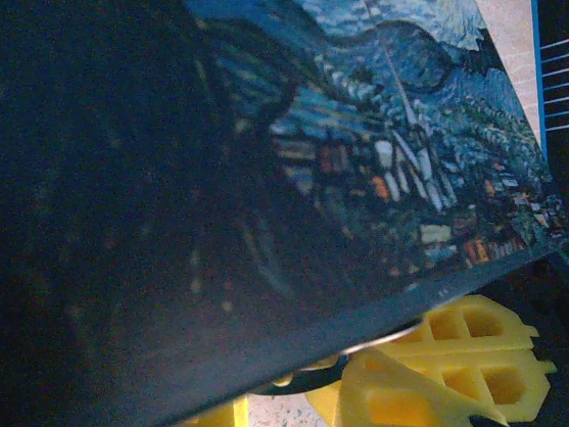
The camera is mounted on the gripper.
Depth reading at pixel 360,377? Tell me briefly. Answer: From the lens, pixel 360,377 is about 7.4 cm away.
Depth reading at pixel 475,377? Tell me briefly. Answer: From the lens, pixel 475,377 is about 10.8 cm away.
Depth reading at pixel 549,278? Tell me briefly. Answer: From the lens, pixel 549,278 is about 13.6 cm away.
